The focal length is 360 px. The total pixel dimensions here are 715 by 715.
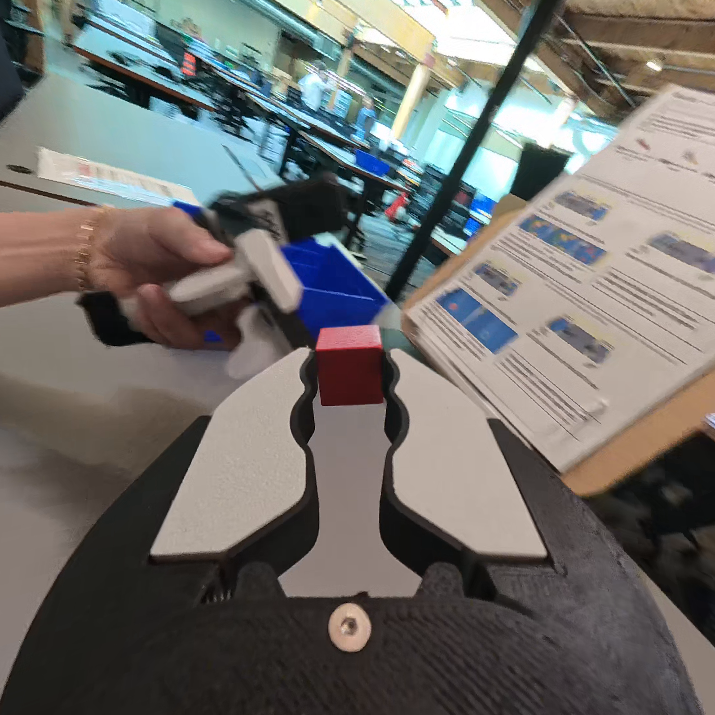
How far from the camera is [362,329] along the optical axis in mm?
147

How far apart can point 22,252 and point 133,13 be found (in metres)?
6.281

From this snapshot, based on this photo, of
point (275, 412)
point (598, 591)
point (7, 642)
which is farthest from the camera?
point (7, 642)

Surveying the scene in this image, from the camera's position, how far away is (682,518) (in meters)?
1.561

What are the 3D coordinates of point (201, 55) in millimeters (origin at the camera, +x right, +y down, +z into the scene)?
(-2103, -4025, 5037)

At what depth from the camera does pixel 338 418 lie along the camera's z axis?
45.2 cm

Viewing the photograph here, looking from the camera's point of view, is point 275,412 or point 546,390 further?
point 546,390

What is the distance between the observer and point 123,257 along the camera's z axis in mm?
243

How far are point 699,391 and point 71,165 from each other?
104.8 centimetres

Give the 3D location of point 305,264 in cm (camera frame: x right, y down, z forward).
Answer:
(-9.9, -17.1, 68.5)

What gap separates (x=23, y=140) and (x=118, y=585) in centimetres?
103.0

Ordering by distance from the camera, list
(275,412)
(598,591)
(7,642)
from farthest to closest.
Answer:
(7,642), (275,412), (598,591)

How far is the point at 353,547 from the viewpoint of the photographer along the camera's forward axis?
12.47 inches

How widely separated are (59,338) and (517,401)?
49.3cm

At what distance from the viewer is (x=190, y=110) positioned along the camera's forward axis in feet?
8.625

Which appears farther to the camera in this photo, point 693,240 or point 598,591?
point 693,240

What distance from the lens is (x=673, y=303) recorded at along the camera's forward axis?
1.225 feet

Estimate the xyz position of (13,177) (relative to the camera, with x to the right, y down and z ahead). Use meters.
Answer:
(-0.562, -0.292, 0.594)

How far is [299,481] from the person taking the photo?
0.075m

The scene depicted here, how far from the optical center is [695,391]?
13.23 inches

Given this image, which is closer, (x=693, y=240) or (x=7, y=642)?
(x=7, y=642)

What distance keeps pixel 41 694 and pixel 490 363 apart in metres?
0.447

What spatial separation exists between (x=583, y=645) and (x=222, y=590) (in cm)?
5.7
